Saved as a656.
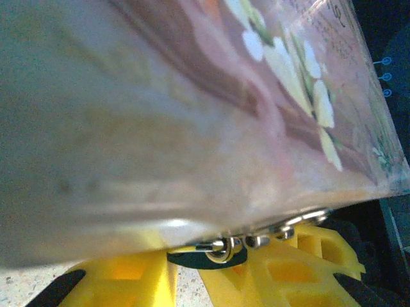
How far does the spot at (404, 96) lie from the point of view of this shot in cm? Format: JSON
{"estimate_cm": 55.2}
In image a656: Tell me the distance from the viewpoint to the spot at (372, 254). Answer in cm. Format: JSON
{"estimate_cm": 12.2}
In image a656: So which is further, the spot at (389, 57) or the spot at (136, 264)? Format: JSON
{"estimate": "spot at (389, 57)"}
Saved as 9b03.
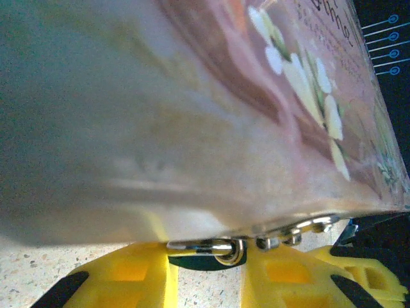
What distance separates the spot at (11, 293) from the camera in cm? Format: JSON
{"estimate_cm": 11.1}
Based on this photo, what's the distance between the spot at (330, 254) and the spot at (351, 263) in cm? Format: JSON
{"estimate_cm": 1.1}
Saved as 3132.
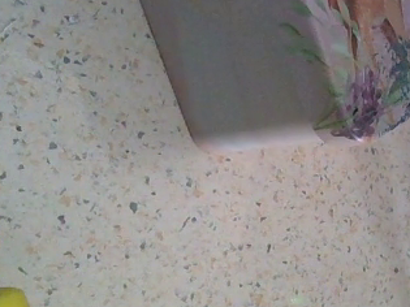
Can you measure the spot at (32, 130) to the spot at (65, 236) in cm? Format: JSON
{"estimate_cm": 3.9}
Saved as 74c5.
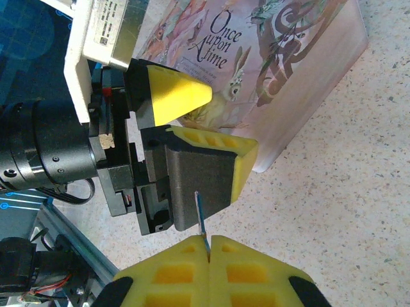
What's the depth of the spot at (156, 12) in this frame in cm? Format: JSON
{"estimate_cm": 57.2}
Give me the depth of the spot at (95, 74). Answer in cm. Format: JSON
{"estimate_cm": 18.2}
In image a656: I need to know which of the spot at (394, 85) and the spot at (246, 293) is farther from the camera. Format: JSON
{"estimate": "spot at (394, 85)"}
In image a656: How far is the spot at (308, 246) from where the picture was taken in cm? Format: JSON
{"estimate_cm": 11.0}
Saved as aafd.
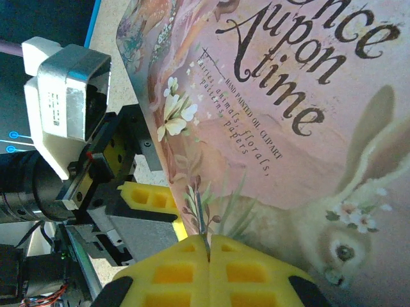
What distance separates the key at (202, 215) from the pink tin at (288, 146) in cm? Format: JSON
{"estimate_cm": 4.9}
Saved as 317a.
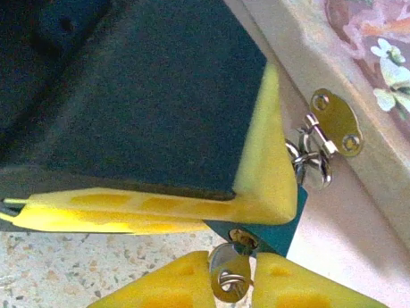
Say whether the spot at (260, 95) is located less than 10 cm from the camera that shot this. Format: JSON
{"estimate": true}
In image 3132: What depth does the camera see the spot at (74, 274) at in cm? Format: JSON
{"estimate_cm": 19.2}
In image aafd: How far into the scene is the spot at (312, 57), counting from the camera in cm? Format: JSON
{"estimate_cm": 8.4}
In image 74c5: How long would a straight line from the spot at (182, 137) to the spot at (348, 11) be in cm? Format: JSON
{"estimate_cm": 17.4}
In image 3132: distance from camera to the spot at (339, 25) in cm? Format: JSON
{"estimate_cm": 15.2}
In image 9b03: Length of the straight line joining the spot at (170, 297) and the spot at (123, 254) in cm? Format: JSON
{"estimate_cm": 1.8}
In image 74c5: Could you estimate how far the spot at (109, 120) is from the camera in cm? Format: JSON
{"estimate_cm": 14.1}
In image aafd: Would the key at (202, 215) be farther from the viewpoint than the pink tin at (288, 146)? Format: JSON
{"estimate": true}
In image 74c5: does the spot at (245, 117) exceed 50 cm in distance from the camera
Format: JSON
{"estimate": false}
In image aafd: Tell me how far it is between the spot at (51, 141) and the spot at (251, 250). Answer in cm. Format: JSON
{"estimate_cm": 12.7}
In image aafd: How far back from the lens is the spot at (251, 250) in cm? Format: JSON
{"estimate_cm": 7.7}
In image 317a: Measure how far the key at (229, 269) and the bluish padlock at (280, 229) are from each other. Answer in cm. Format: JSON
{"estimate_cm": 1.9}
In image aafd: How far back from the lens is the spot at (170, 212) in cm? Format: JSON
{"estimate_cm": 13.4}
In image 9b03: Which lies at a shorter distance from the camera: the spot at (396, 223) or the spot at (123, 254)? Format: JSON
{"estimate": "spot at (123, 254)"}
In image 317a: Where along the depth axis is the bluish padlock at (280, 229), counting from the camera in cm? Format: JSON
{"estimate_cm": 9.2}
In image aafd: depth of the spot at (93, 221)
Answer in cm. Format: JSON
{"estimate_cm": 15.1}
